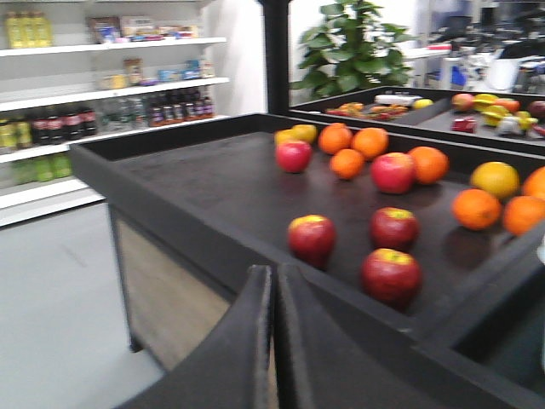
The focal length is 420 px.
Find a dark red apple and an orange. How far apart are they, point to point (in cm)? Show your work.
Dark red apple: pixel (394, 227), depth ~ 64.5 cm
Orange: pixel (475, 209), depth ~ 73.6 cm
Gap across the image ~ 16.9 cm
Depth gap = 73.6 - 64.5 = 9.1 cm
Distance = sqrt(gap across the image**2 + depth gap**2) = sqrt(16.9**2 + 9.1**2) = 19.2 cm
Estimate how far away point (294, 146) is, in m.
1.10
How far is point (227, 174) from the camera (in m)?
1.15
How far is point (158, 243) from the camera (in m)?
1.04
